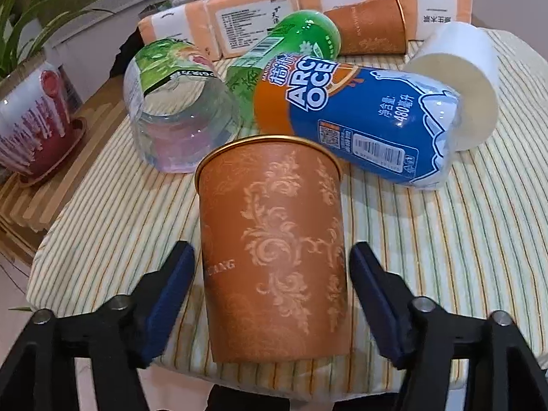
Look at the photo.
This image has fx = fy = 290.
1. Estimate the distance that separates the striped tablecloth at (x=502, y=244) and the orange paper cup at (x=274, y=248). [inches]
5 in
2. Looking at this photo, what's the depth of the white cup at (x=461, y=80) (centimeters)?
14 cm
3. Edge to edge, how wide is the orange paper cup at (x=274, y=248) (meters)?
0.06 m
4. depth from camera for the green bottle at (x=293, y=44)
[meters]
0.22 m
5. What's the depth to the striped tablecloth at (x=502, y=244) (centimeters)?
12 cm
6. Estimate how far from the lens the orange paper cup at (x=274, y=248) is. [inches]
4 in
